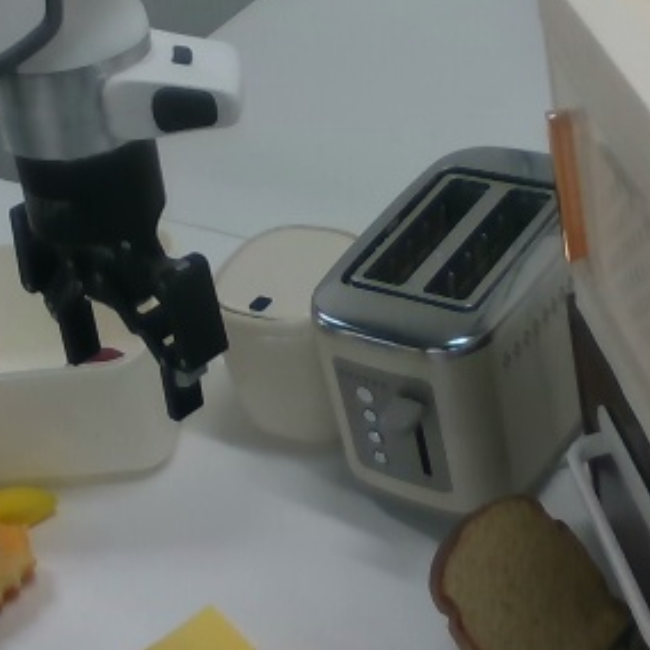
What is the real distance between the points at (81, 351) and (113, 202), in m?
0.152
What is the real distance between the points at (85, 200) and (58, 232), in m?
0.026
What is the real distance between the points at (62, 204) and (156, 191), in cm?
5.2
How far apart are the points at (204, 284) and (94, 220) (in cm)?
6.6
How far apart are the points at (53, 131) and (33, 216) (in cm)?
6.6
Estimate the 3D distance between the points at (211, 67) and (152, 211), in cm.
8.7
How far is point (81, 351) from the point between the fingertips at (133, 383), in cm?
4.4
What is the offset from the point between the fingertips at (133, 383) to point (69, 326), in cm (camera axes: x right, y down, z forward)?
-3.9, -3.3, 1.1
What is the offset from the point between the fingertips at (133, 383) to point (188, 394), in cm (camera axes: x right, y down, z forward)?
3.5, 0.1, -4.9
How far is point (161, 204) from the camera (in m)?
0.739
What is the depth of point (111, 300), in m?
0.750
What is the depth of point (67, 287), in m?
0.781
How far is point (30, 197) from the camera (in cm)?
72.3
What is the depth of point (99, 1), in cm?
66.2
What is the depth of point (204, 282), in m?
0.725
